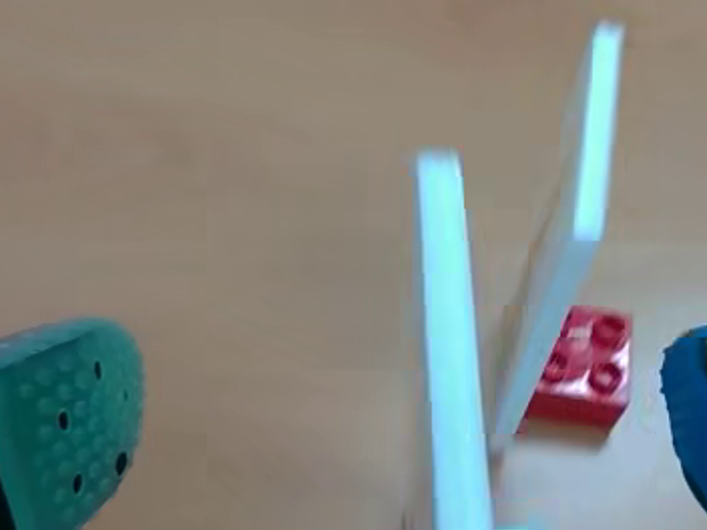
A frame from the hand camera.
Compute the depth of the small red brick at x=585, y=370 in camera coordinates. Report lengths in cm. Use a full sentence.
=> The small red brick at x=585, y=370 sits 23.6 cm from the camera.
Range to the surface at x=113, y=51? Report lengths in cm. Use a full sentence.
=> The range from the camera to the surface at x=113, y=51 is 35.2 cm.
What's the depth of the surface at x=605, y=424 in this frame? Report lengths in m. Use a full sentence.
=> The surface at x=605, y=424 has a depth from the camera of 0.237 m.
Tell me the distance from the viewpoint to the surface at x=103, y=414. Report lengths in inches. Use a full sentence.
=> The z-distance from the camera to the surface at x=103, y=414 is 4.7 in.
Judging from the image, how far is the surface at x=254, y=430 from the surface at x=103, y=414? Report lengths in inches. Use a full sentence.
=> A string stretched from the surface at x=254, y=430 to the surface at x=103, y=414 would measure 5.2 in.
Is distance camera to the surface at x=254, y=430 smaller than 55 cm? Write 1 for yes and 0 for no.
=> 1
